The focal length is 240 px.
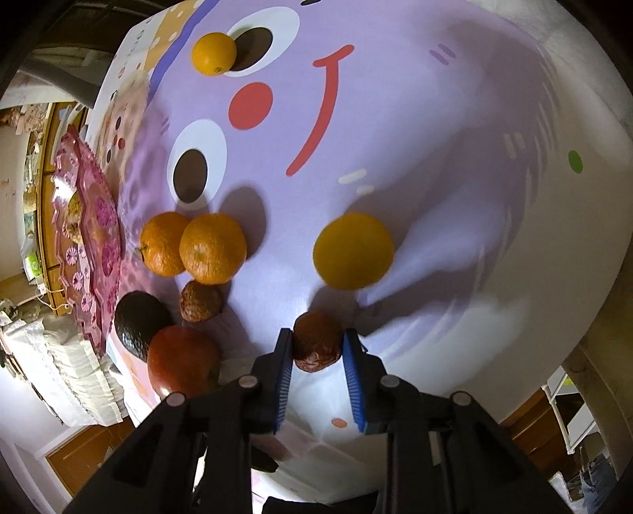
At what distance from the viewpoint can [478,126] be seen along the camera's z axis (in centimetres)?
7.9

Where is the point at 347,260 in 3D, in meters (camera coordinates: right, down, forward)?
(0.012, -0.005, 0.096)

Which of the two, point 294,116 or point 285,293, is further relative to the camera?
point 285,293

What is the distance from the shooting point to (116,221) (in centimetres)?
18.3

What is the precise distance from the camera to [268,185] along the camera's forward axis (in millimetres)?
126

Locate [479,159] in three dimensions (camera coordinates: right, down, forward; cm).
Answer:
(7.4, -5.2, 8.4)

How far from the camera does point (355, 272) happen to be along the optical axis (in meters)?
0.097

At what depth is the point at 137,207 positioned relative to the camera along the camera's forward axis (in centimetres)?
18.1

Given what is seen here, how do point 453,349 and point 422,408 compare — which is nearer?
point 422,408

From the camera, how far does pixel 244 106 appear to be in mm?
117

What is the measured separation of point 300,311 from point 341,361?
0.040 meters

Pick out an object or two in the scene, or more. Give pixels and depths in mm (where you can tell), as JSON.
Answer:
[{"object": "small orange", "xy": [213, 53]}, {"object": "small rough red-brown fruit", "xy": [316, 348], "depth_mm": 113}, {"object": "yellow-orange fruit", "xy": [351, 251], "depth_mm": 94}]

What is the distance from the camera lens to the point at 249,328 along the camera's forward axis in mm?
160

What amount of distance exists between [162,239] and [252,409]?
116mm

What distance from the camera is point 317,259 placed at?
0.338ft

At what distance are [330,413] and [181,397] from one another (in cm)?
12.4

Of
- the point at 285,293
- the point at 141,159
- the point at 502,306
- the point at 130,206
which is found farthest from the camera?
the point at 130,206

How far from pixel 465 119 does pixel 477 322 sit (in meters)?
0.102
